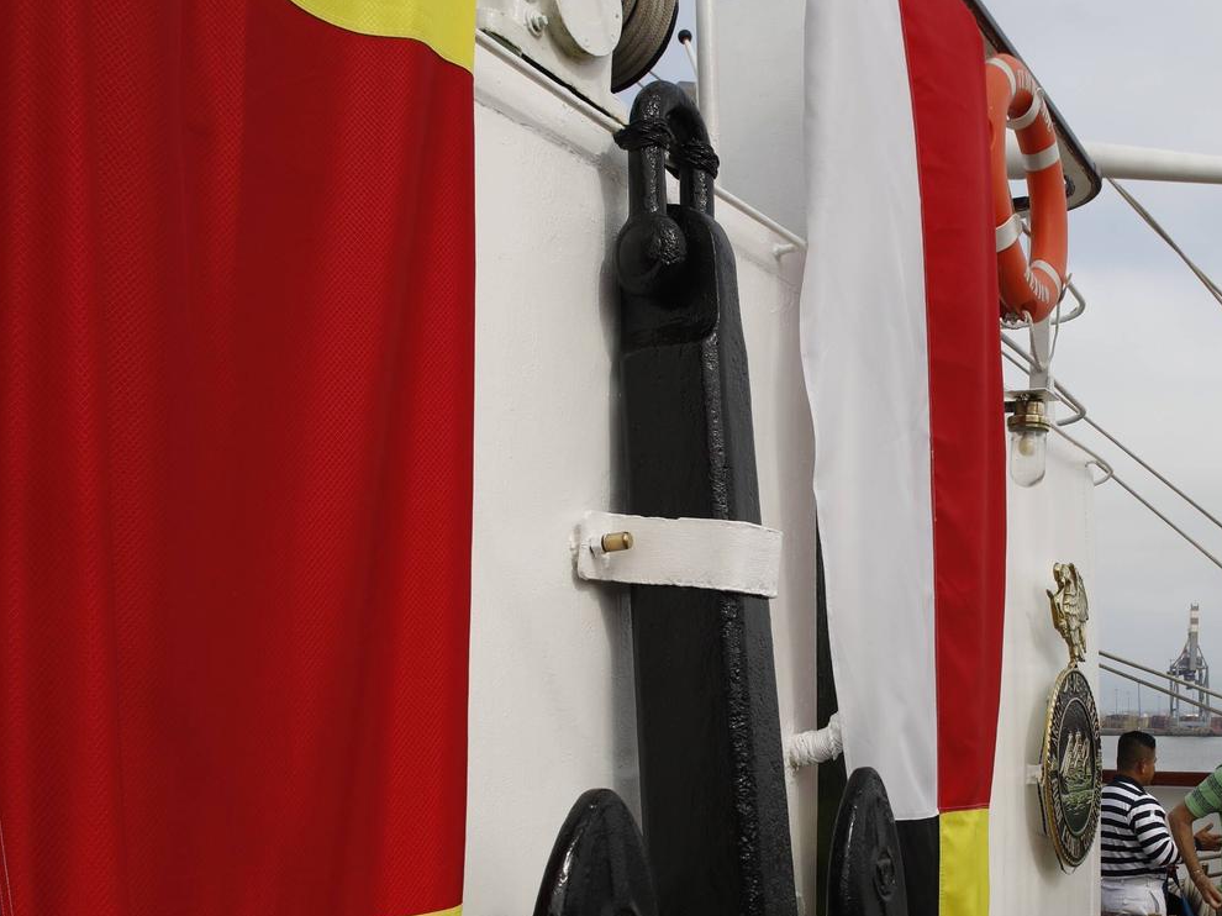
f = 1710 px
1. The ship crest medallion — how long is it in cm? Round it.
In the real world, the longest dimension of the ship crest medallion is about 84 centimetres.
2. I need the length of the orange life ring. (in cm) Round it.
The actual length of the orange life ring is close to 67 centimetres.
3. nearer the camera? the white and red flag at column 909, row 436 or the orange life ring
Looking at the white and red flag at column 909, row 436 and the orange life ring, what sits nearer the lens is the white and red flag.
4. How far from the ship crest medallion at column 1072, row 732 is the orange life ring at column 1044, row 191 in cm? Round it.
The distance separating the orange life ring at column 1044, row 191 and the ship crest medallion at column 1072, row 732 is roughly 146 centimetres.
